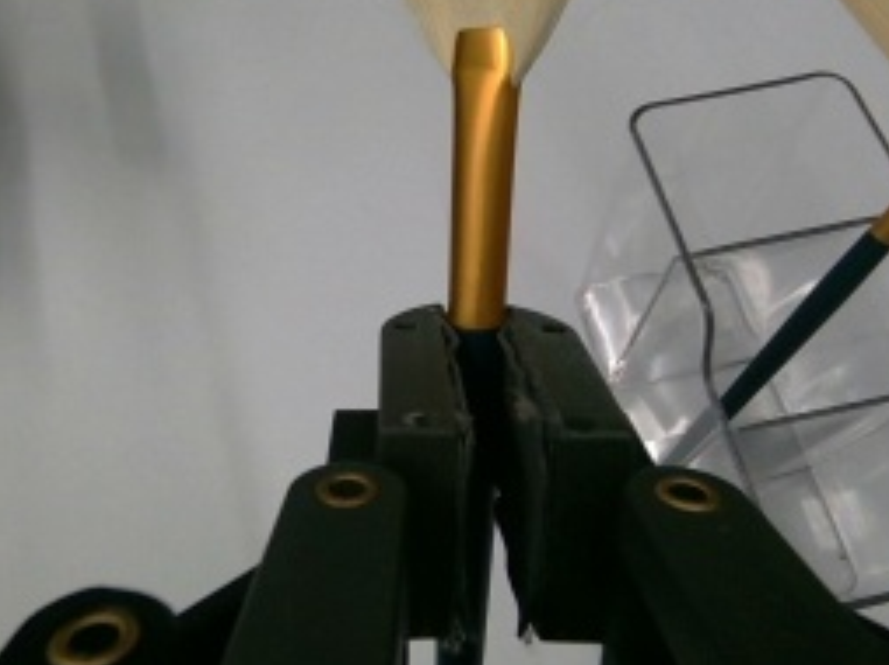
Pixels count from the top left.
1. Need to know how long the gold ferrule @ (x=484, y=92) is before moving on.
about 36mm
